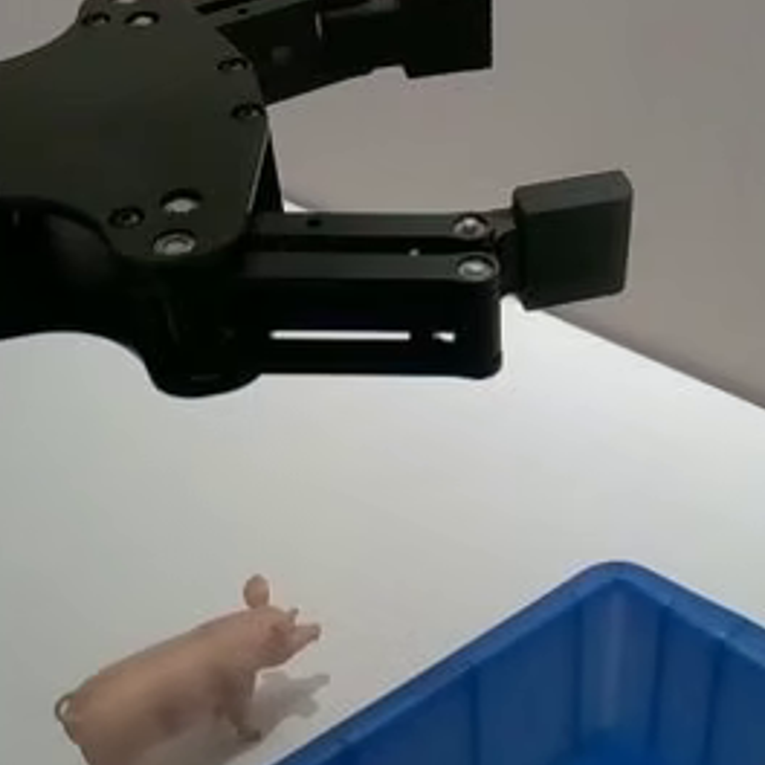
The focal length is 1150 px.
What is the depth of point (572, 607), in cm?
36.2
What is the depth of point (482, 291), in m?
0.164
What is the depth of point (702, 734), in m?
0.372
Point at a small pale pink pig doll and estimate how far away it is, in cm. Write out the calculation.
Position in the image: (189, 679)
Endpoints: (88, 761), (306, 623)
Apparent size = √((306 − 88)² + (761 − 623)²) = 258 px
True size ≈ 8.7 cm
Distance from the camera = focal length × true size / apparent size = 1150 × 8.7 / 258 = 38.8 cm
